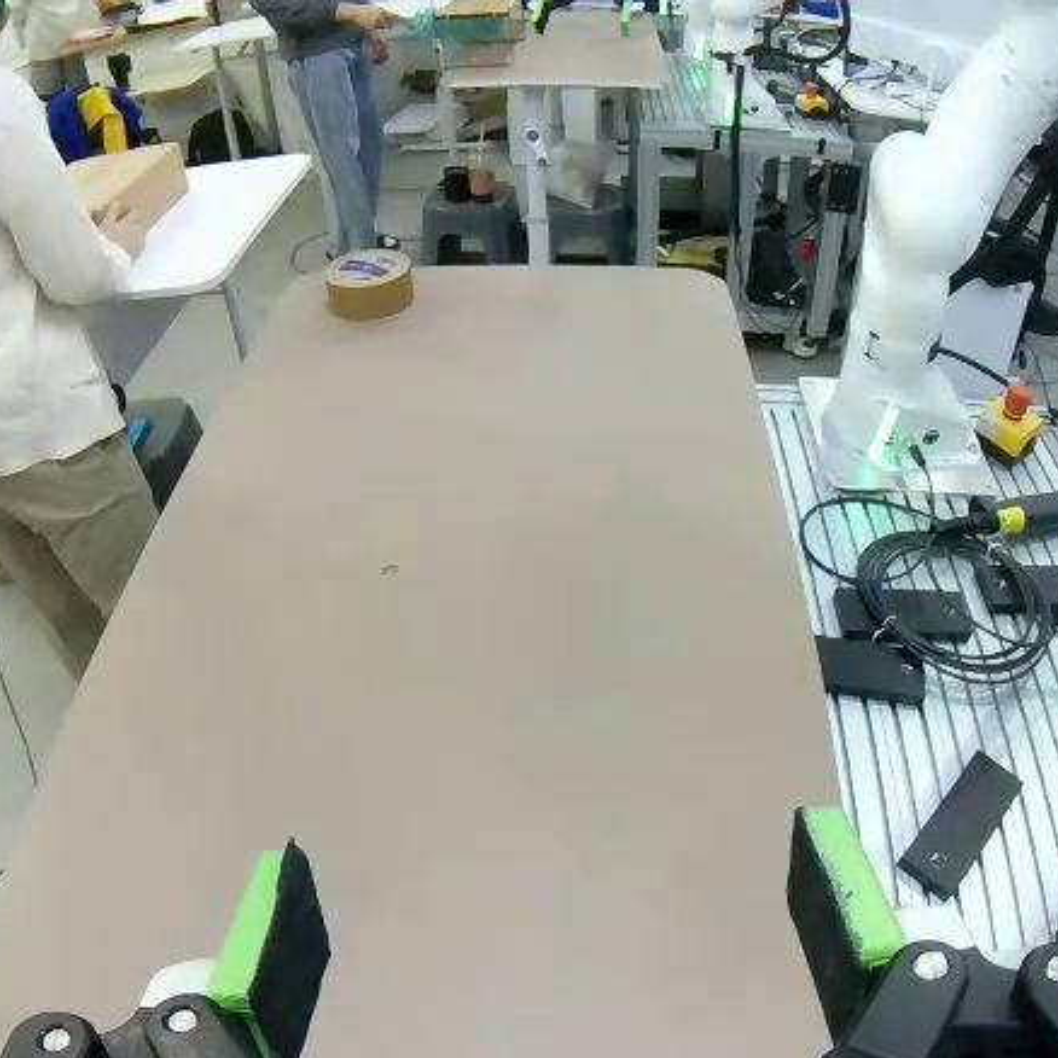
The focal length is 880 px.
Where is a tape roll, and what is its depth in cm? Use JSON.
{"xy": [370, 278], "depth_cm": 104.9}
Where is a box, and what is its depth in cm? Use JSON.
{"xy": [146, 179], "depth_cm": 136.3}
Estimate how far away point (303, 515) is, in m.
0.810
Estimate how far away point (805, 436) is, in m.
1.084
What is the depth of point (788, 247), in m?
2.405
